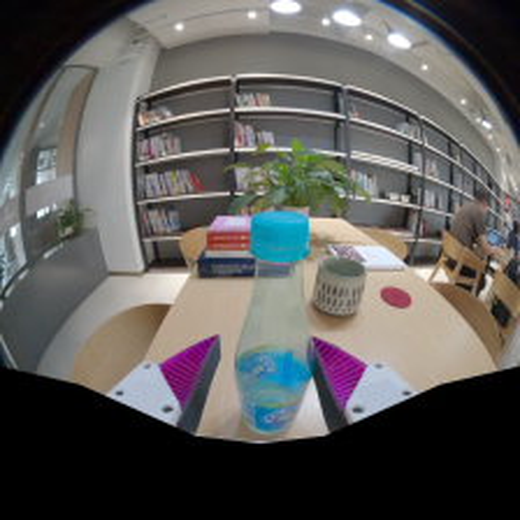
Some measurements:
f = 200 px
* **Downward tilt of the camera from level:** 24 degrees
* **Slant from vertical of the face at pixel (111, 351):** 30 degrees
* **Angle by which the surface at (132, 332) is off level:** 61 degrees
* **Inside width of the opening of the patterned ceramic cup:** 8.7 cm
